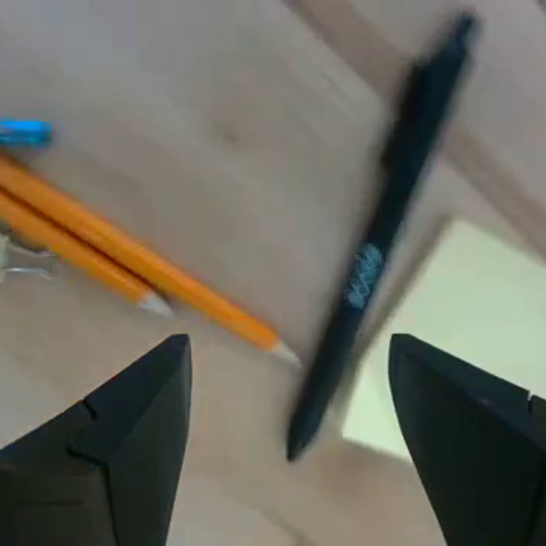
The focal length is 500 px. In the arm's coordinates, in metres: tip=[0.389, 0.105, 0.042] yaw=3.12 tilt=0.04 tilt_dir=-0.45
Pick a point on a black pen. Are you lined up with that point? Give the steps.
Black pen: pixel (379, 249)
Going straight down, the gripper lands at: (295, 282)
Gap right in the image ≈ 0.025 m
Gap up in the image ≈ 0.011 m
Image right, in the arm's axes = (cos(yaw), sin(yaw)) = (cos(3.12), sin(3.12)) = (-1.000, 0.022)
Image up, in the arm's axes = (-sin(yaw), cos(yaw)) = (-0.022, -1.000)
Move = gap right × image right + gap up × image up = 0.025 × (-1.000, 0.022) + 0.011 × (-0.022, -1.000) = (-0.025, -0.010) m
New position = tip + move = (0.389, 0.105) + (-0.025, -0.010) = (0.364, 0.095) m
Distance to move = √((-0.025)² + (-0.010)²) = 0.027 m
Lined up (within 0.02 m)? 0.027 ≥ 0.02, so no
